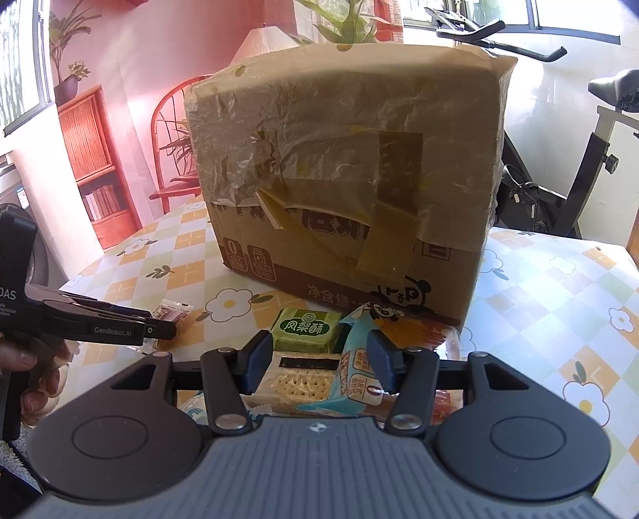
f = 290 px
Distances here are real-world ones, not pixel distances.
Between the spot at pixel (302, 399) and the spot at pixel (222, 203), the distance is 8.2 inches.
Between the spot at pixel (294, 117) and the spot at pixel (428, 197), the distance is 4.2 inches.
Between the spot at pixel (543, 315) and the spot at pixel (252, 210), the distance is 12.3 inches.
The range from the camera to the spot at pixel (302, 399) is 7.6 inches.
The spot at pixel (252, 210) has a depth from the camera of 11.1 inches.
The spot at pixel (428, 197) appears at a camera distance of 6.9 inches.
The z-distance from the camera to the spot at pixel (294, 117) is 7.7 inches.
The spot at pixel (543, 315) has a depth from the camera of 9.2 inches.
